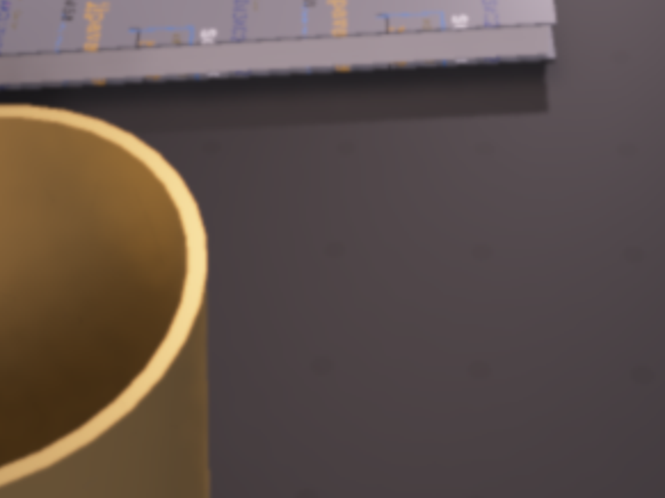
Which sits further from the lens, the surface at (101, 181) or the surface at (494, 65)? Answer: the surface at (494, 65)
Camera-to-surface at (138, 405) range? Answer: 25.2 cm
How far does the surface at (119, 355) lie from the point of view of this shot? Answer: 33.5 cm
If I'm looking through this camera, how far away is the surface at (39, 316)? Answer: 33.4 cm
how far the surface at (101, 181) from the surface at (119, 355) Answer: 4.9 cm
